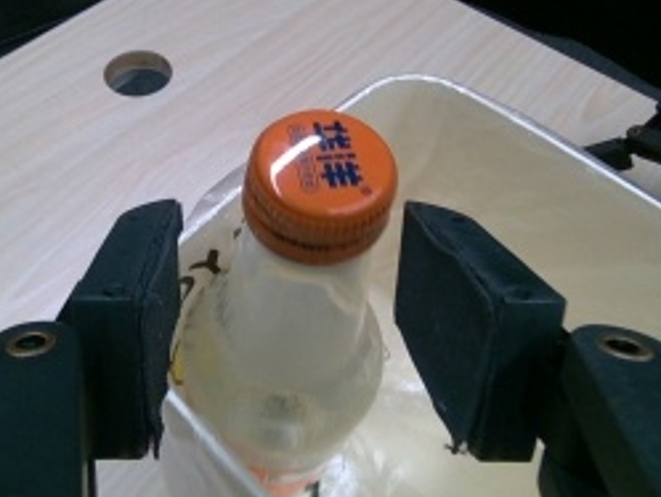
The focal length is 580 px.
**Question:** Which object has the greater depth, the spot at pixel (96, 51) or the spot at pixel (152, 394)? Answer in a sentence.
**Answer:** Given the spot at pixel (96, 51) and the spot at pixel (152, 394), the farther one from the lens is the spot at pixel (96, 51).

**Question:** Which object has the greater depth, the spot at pixel (27, 182) or the spot at pixel (601, 309)? Answer in a sentence.
**Answer:** Given the spot at pixel (27, 182) and the spot at pixel (601, 309), the farther one from the lens is the spot at pixel (27, 182).

**Question:** Which object has the greater depth, the spot at pixel (277, 35) or the spot at pixel (603, 309)? Answer in a sentence.
**Answer:** Given the spot at pixel (277, 35) and the spot at pixel (603, 309), the farther one from the lens is the spot at pixel (277, 35).

**Question:** What's the depth to the spot at pixel (566, 259)? Answer in a sentence.
**Answer:** The depth of the spot at pixel (566, 259) is 0.240 m.

**Question:** Straight-line distance, the spot at pixel (603, 309) to the spot at pixel (152, 394)? Answer in a sentence.
**Answer:** In the real scene, the spot at pixel (603, 309) and the spot at pixel (152, 394) are separated by 0.206 m, point to point.

